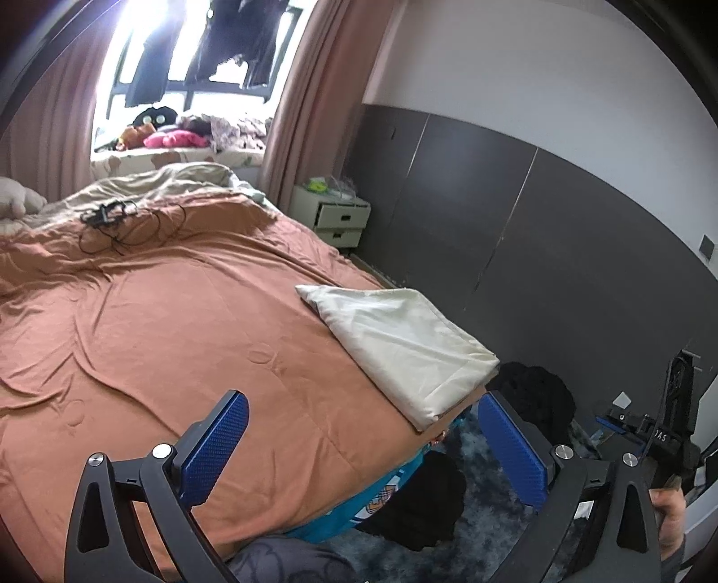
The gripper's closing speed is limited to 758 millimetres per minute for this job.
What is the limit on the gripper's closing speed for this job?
758 millimetres per minute
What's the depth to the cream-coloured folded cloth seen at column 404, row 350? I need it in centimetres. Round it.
about 55 cm
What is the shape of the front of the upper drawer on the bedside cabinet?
The front of the upper drawer is rectangular.
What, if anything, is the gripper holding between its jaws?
Nothing; the jaws are open.
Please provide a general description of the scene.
The photo shows a bedroom in which a large bed with an orange-brown cover occupies much of the view. A bright window with pink curtains and hanging garments is at the back, and a small bedside cabinet stands near a wall that is dark grey below and white above. Dark fabric items lie on the floor beside the bed.
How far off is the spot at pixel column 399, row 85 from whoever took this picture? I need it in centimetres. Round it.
about 145 cm
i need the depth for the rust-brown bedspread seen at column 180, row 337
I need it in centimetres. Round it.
about 46 cm
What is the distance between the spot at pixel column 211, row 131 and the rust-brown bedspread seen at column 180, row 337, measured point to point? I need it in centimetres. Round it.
about 163 cm
